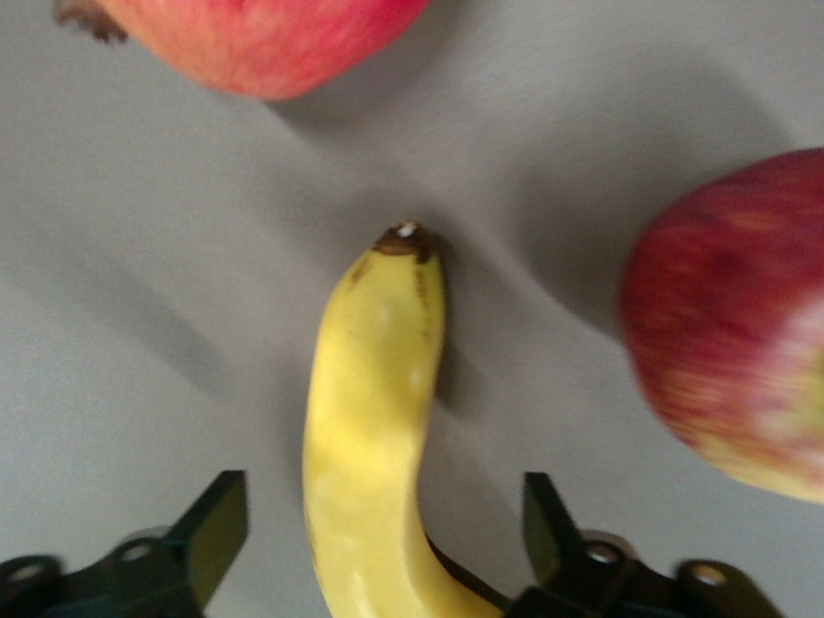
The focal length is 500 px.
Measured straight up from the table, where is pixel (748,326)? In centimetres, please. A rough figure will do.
It's 6 cm up.

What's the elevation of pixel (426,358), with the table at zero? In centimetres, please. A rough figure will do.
Its height is 3 cm.

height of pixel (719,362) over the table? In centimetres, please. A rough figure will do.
Its height is 6 cm.

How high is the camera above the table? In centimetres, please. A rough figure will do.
It's 15 cm up.

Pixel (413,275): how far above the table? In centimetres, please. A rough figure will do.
It's 3 cm up.

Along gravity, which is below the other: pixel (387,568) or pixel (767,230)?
Pixel (387,568) is lower.

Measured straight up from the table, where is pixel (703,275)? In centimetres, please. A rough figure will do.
It's 5 cm up.

